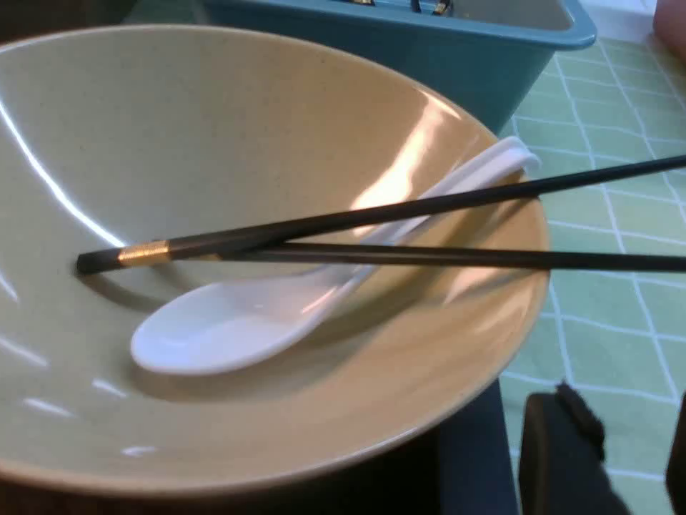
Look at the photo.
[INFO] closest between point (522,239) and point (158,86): point (522,239)
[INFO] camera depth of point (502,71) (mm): 357
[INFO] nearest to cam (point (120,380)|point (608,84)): point (120,380)
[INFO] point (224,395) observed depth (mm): 240
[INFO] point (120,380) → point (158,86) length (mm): 130
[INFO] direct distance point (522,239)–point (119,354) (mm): 156
